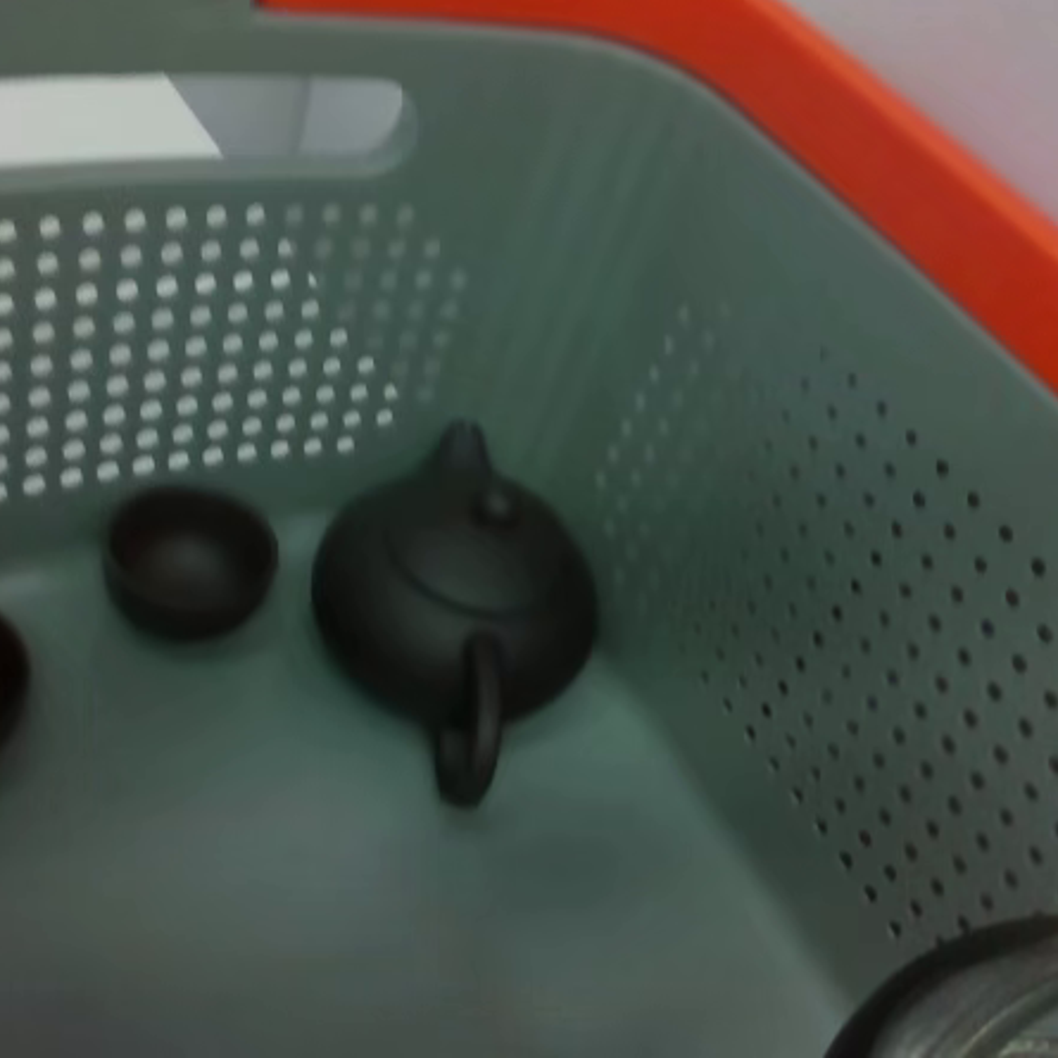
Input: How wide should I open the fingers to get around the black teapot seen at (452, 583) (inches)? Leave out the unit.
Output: 3.0
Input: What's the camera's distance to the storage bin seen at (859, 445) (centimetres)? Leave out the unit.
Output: 35.7
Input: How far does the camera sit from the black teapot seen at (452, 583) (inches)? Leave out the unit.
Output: 15.8
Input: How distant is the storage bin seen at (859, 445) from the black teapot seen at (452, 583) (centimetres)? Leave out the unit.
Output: 11.6
